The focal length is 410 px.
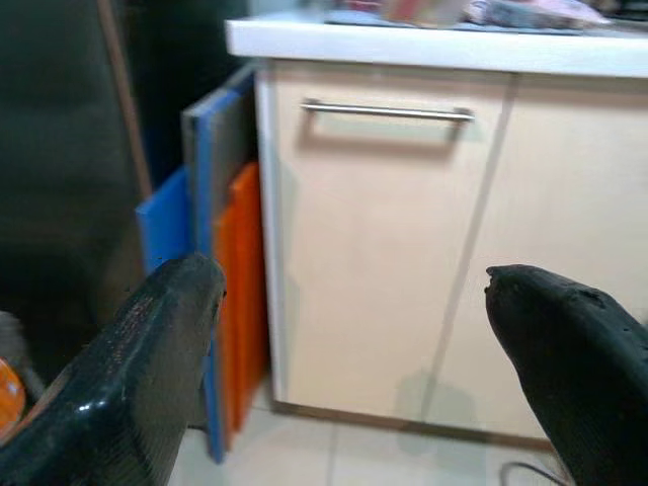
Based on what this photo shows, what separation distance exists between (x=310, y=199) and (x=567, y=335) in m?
0.536

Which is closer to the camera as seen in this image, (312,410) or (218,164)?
(218,164)

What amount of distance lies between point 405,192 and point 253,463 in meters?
0.646

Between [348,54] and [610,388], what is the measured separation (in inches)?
18.93

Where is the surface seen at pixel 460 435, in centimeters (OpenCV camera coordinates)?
(29.5, 42.8, 88.9)

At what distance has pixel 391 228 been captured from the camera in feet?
1.969

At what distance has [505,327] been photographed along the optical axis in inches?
3.70

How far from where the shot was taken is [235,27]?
0.479 metres

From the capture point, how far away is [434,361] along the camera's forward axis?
0.735 meters

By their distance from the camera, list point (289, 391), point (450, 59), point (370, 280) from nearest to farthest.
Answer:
point (450, 59) → point (370, 280) → point (289, 391)

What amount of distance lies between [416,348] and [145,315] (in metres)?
0.706

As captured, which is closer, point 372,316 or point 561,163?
point 561,163

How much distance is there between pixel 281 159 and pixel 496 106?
28.2 cm

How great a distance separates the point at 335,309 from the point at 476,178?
0.317 m

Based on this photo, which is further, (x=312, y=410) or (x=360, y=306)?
(x=312, y=410)

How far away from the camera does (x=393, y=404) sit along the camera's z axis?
2.682 feet

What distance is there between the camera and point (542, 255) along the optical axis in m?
0.582

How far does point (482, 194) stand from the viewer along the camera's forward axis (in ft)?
1.808

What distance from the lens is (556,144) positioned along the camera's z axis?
503 millimetres

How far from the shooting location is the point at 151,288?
7.7 centimetres

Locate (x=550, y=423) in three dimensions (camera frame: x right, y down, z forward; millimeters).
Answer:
(44, 36, 79)

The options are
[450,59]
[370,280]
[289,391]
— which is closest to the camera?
[450,59]

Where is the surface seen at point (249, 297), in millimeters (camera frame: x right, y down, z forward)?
(-123, 95, 671)
